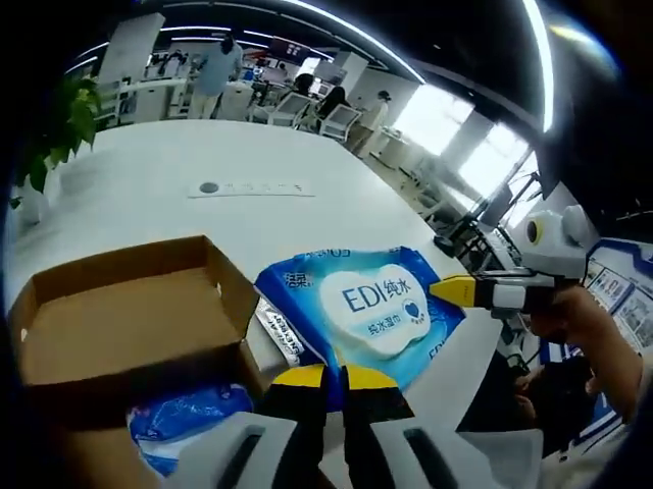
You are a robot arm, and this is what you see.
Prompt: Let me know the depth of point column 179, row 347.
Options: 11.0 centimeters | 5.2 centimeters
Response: 11.0 centimeters

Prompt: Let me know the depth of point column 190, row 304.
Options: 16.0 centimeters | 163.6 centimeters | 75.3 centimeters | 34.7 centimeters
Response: 16.0 centimeters

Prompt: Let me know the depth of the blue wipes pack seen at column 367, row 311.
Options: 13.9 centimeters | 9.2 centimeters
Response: 13.9 centimeters

